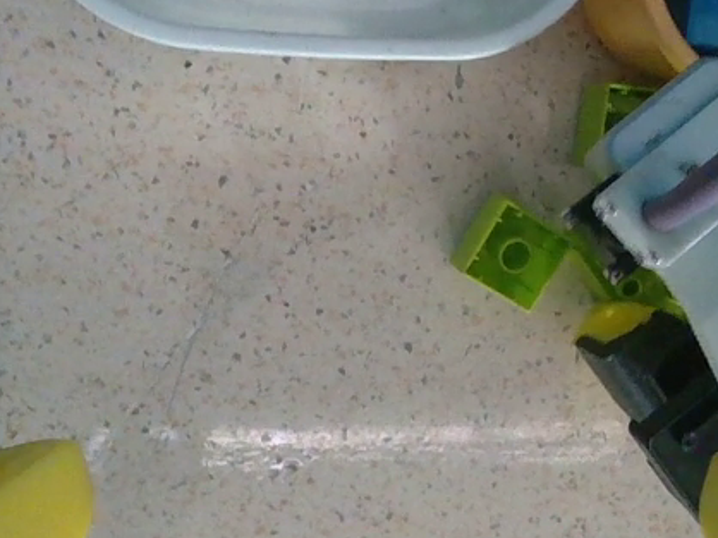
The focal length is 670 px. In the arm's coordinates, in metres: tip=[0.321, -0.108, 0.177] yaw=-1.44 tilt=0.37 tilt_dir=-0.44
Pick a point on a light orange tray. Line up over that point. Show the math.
Light orange tray: at (622, 4)
Where the gripper would land: (307, 257)
Gap right in the picture ≈ 0.097 m
Gap up in the picture ≈ 0.086 m
Picture right, in the arm's axes = (cos(yaw), sin(yaw)) = (cos(-1.44), sin(-1.44)) = (0.130, -0.991)
Picture up, in the arm's axes = (-sin(yaw), cos(yaw)) = (0.991, 0.130)
Move = gap right × picture right + gap up × picture up = 0.097 × (0.130, -0.991) + 0.086 × (0.991, 0.130) = (0.098, -0.085) m
New position = tip + move = (0.321, -0.108) + (0.098, -0.085) = (0.419, -0.193) m
Distance to move = √(0.098² + (-0.085)²) = 0.130 m
Lined up already (within 0.02 m)? 0.130 ≥ 0.02, so no
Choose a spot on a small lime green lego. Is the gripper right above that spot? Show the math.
Small lime green lego: at (509, 253)
Where the gripper would land: (307, 257)
Gap right in the picture ≈ 0.074 m
Gap up in the picture ≈ 0.001 m
Picture right, in the arm's axes = (cos(yaw), sin(yaw)) = (cos(-1.44), sin(-1.44)) = (0.130, -0.991)
Picture up, in the arm's axes = (-sin(yaw), cos(yaw)) = (0.991, 0.130)
Move = gap right × picture right + gap up × picture up = 0.074 × (0.130, -0.991) + 0.001 × (0.991, 0.130) = (0.011, -0.073) m
New position = tip + move = (0.321, -0.108) + (0.011, -0.073) = (0.332, -0.181) m
Distance to move = √(0.011² + (-0.073)²) = 0.074 m
Lined up (within 0.02 m)? 0.074 ≥ 0.02, so no
